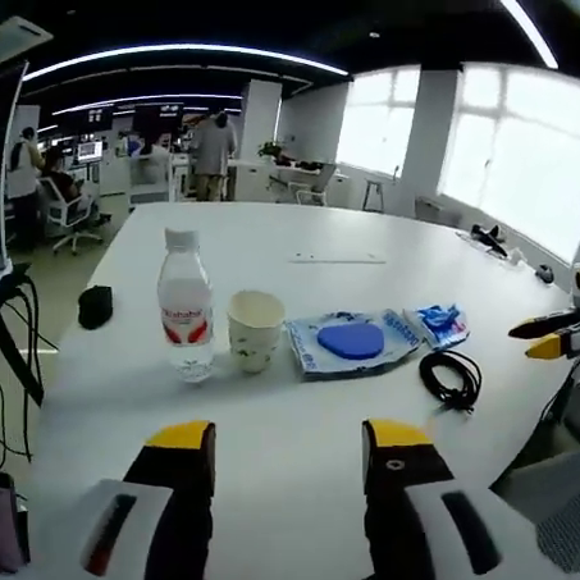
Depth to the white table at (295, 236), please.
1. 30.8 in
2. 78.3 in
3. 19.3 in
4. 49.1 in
1
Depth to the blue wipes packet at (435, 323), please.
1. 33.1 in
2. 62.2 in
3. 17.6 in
3
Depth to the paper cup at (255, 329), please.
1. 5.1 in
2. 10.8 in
2
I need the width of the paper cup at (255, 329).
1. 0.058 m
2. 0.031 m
1
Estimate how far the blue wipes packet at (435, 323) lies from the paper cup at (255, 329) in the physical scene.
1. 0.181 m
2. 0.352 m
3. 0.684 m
2
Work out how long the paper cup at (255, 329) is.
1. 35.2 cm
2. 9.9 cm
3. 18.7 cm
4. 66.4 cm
2
